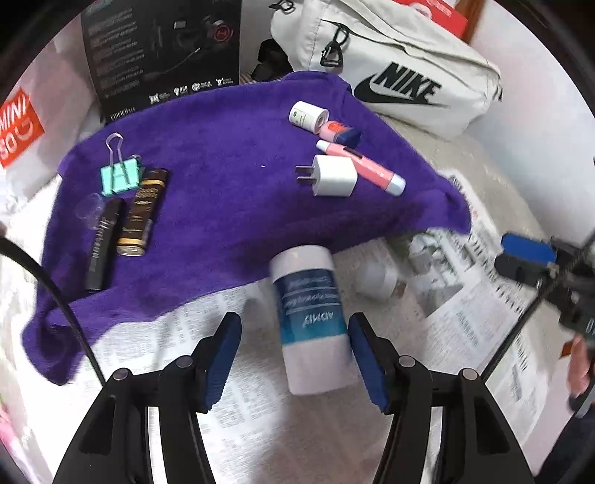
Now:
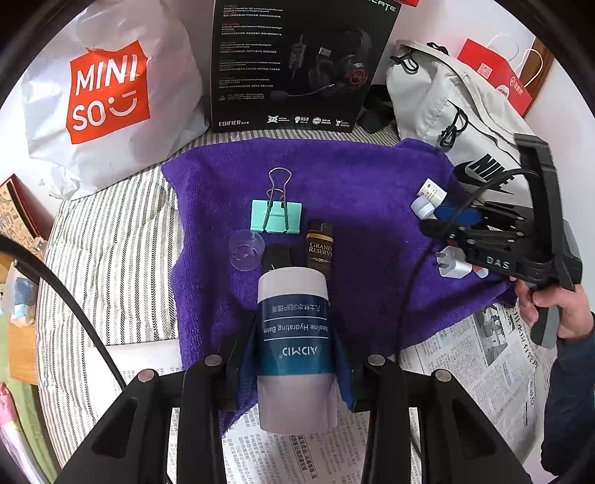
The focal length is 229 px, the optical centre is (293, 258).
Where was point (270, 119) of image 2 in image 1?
[152, 99]
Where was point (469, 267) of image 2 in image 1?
[352, 175]
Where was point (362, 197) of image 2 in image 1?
[218, 138]
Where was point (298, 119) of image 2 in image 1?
[177, 91]
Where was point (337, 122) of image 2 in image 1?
[218, 81]
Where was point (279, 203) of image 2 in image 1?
[118, 164]
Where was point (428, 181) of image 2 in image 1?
[300, 103]
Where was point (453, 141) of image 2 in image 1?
[341, 58]
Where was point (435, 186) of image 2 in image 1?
[311, 105]
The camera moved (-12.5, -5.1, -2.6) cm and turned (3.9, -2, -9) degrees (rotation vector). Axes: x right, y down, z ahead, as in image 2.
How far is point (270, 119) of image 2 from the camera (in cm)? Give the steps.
Match in image 1: (152, 99)
Lens distortion: too large to triangulate
Depth ≈ 26.4 cm
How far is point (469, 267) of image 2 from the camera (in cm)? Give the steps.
Match in image 1: (352, 175)
Lens distortion: too large to triangulate
Depth ≈ 18.5 cm
